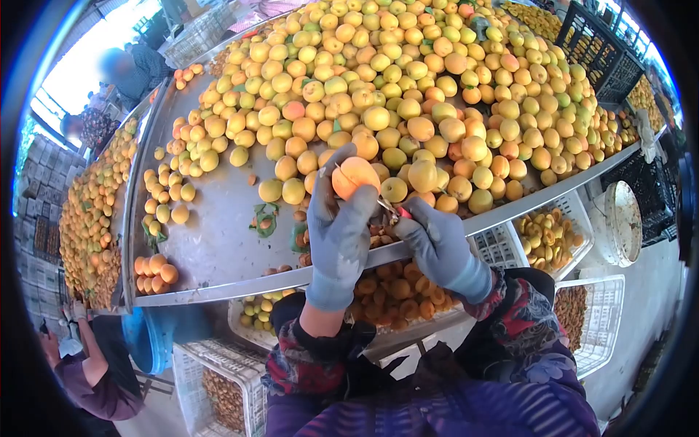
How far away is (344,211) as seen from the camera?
19.6 cm

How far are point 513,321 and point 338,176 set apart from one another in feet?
0.929

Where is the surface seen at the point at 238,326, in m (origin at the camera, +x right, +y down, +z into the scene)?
(-0.444, 0.445, 0.692)

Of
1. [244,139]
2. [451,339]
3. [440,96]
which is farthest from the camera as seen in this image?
[451,339]

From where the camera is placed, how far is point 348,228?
0.625ft

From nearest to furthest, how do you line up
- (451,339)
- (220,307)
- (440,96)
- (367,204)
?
1. (367,204)
2. (440,96)
3. (451,339)
4. (220,307)

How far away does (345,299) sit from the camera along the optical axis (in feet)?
0.742

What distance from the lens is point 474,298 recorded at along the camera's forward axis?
22.0 centimetres

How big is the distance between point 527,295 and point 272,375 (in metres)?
0.354

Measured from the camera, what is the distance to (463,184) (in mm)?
343

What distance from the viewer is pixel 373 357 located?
0.652 meters

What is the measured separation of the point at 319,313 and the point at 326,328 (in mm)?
22

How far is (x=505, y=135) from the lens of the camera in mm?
357

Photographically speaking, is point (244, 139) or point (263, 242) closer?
point (263, 242)

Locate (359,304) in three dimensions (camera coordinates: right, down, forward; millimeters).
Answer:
(15, 256, 574)

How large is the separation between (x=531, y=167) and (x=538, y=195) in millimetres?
125

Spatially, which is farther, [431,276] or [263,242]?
[263,242]

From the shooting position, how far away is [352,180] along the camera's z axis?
19.7cm

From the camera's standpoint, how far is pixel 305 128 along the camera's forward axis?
427 millimetres

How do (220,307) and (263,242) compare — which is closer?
(263,242)

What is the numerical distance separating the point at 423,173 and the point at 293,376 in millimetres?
336

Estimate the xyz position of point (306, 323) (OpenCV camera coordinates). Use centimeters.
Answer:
(-5.4, 13.0, 23.1)

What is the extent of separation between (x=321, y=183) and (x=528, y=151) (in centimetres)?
44.2
